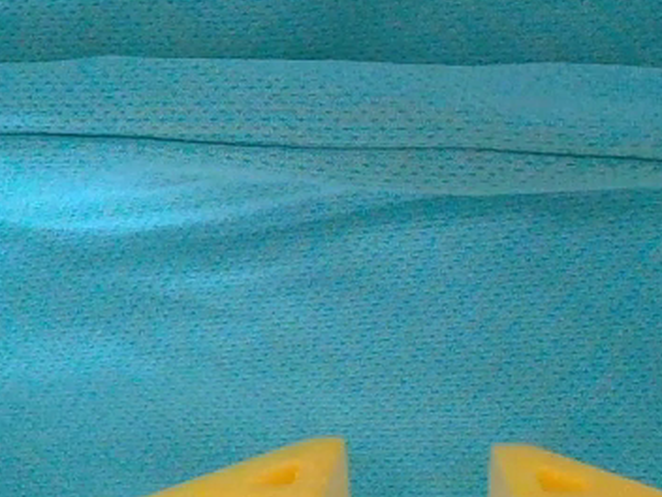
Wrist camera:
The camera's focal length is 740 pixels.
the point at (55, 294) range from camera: 15 centimeters
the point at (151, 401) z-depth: 15 centimeters
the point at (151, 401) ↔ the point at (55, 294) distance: 3 centimeters
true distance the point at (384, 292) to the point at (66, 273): 6 centimeters
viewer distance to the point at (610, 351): 13 centimeters
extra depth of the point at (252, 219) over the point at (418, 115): 2 centimeters
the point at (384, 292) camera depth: 13 centimeters
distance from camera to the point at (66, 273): 15 centimeters
